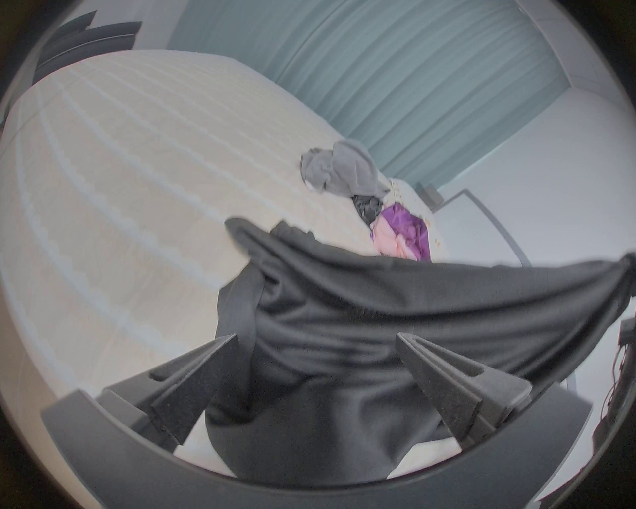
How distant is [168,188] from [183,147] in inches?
3.87

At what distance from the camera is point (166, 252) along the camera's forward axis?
14.1 centimetres

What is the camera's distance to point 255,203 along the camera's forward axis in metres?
0.249

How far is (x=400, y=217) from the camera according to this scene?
0.437 metres

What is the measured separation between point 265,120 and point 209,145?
0.280m

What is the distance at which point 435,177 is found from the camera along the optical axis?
4.435 feet

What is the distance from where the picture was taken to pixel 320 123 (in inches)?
32.67

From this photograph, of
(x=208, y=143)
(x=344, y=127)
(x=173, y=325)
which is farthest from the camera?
(x=344, y=127)

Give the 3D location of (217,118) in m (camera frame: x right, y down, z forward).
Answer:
(-0.223, -0.304, 0.286)

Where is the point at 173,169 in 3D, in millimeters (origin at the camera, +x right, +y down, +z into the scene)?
(-199, -117, 178)

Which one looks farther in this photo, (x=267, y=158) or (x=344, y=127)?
(x=344, y=127)

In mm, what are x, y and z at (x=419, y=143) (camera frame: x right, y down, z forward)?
(869, -941, 1170)

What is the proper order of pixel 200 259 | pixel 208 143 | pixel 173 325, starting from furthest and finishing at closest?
pixel 208 143
pixel 200 259
pixel 173 325

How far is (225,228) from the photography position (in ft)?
0.651

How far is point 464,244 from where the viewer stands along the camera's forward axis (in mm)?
828

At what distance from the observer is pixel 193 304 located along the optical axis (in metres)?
0.139

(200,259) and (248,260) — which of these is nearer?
(200,259)

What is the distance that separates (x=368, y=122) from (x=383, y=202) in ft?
3.724

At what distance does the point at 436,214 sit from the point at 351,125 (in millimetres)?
992

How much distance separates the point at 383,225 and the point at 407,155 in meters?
1.297

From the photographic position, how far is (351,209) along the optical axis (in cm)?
46.2

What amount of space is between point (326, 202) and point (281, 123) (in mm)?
350

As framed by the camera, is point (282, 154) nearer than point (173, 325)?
No
